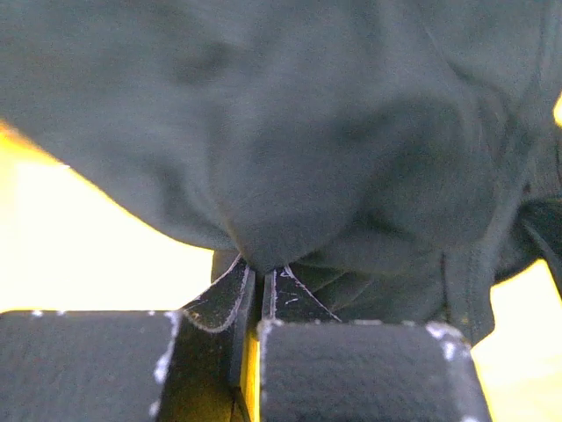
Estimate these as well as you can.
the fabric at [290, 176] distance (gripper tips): 3.5 cm
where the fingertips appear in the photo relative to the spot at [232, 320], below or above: above
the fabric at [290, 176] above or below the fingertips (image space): above
